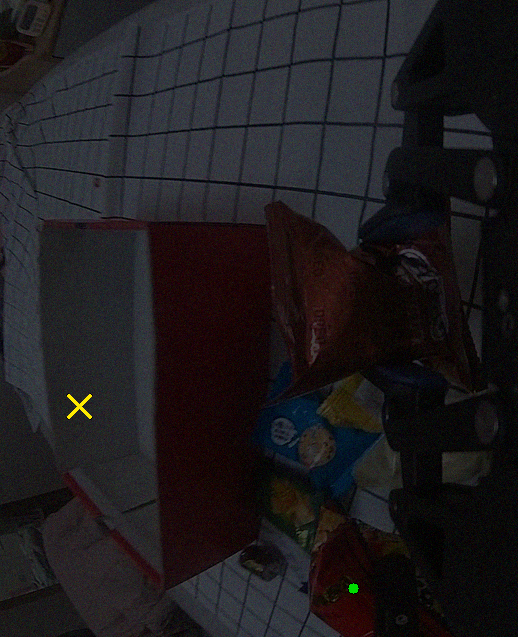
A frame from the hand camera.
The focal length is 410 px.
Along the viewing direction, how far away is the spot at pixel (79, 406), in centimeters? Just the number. 41.4
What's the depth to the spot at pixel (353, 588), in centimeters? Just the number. 15.1
